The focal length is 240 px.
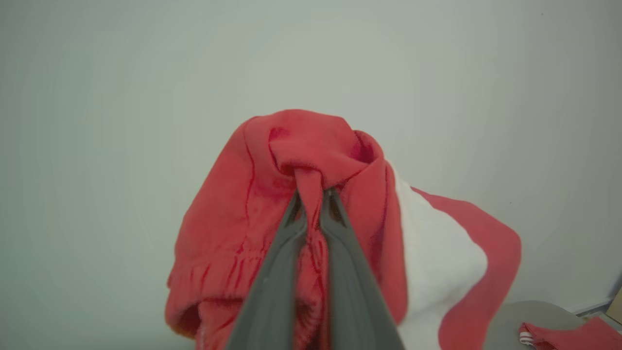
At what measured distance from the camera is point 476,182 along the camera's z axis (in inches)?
20.90

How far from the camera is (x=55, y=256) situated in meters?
0.368

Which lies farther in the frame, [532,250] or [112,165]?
[532,250]

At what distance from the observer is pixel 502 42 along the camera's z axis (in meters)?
0.451

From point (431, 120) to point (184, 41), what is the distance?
44.6cm

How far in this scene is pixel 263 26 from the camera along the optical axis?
13.97 inches

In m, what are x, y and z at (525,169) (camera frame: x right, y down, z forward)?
(0.528, -0.041, 0.563)

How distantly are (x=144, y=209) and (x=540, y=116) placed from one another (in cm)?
87.9

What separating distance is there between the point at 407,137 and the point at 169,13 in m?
0.440

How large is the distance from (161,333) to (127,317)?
6.9cm

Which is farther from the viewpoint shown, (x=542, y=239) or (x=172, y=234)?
(x=542, y=239)

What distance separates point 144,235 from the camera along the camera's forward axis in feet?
1.288

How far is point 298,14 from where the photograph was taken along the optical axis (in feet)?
1.180

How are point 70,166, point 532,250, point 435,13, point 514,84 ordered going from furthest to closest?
1. point 532,250
2. point 514,84
3. point 435,13
4. point 70,166

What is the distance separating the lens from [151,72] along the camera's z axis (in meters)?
0.339

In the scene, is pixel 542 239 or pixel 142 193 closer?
pixel 142 193

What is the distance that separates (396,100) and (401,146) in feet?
0.284

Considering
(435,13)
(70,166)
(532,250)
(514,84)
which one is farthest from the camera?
(532,250)

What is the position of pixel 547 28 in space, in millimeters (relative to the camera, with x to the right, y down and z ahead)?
(541, -359, 500)

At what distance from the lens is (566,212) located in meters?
0.672

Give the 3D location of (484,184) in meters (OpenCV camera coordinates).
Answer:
(0.405, -0.002, 0.540)

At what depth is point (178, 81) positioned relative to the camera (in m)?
0.349

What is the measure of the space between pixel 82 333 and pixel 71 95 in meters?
0.419
